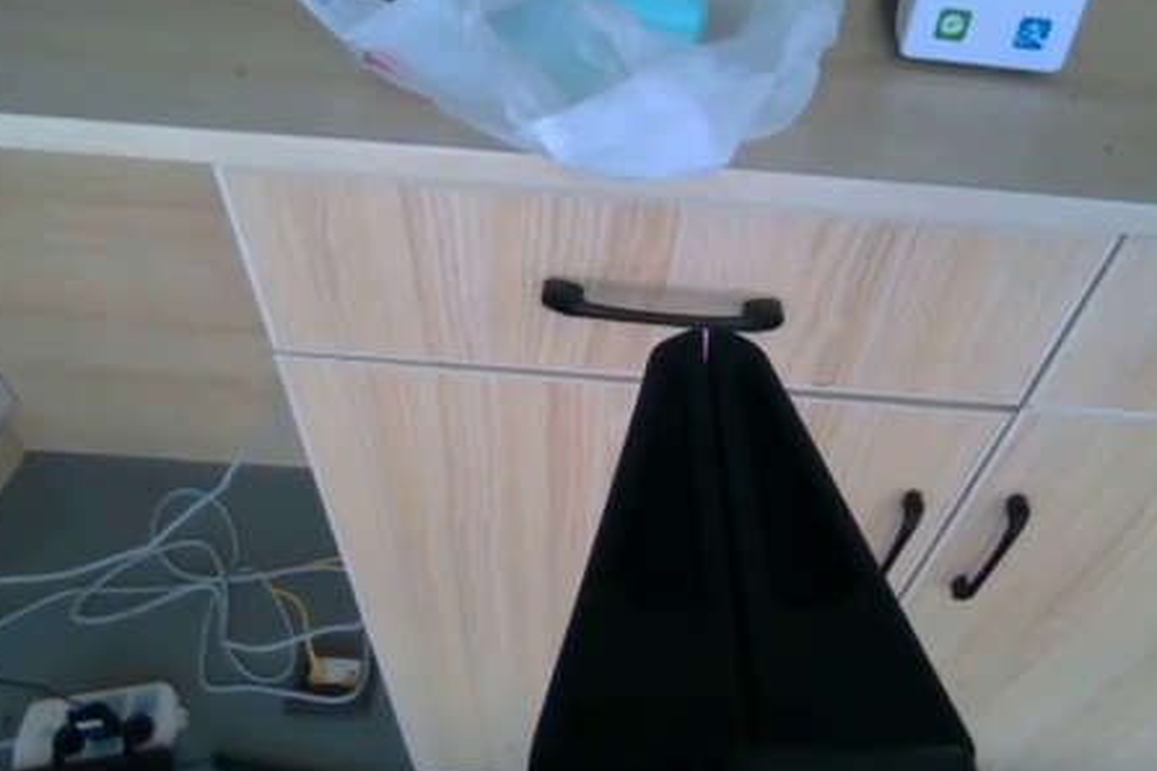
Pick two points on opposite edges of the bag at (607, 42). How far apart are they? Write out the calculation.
Actual size ≈ 20.6 cm
Edge pixels: (346, 42), (831, 42)
Apparent size = 831 - 346 = 485 px
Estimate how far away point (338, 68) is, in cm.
43.2
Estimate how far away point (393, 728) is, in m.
1.18
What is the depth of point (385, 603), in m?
0.70
